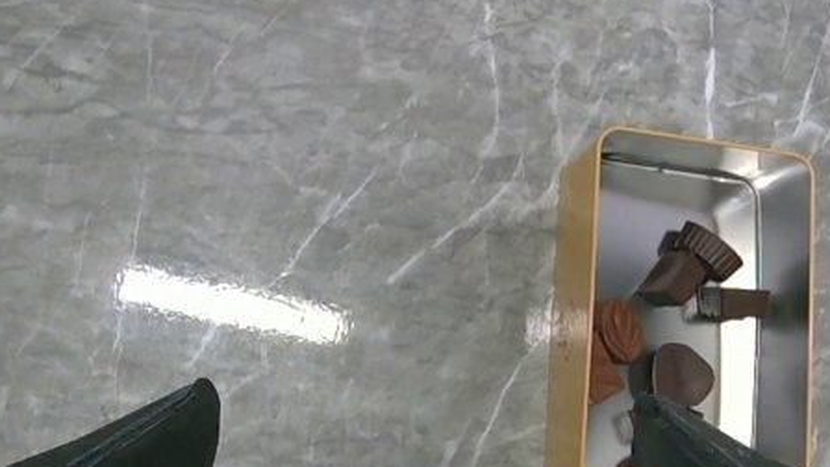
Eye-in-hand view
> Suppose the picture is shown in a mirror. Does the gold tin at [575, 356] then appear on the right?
No.
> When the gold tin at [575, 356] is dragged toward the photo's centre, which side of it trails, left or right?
Right.
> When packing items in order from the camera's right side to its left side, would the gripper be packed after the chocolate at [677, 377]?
Yes.
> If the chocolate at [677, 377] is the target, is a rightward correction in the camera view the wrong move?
No.
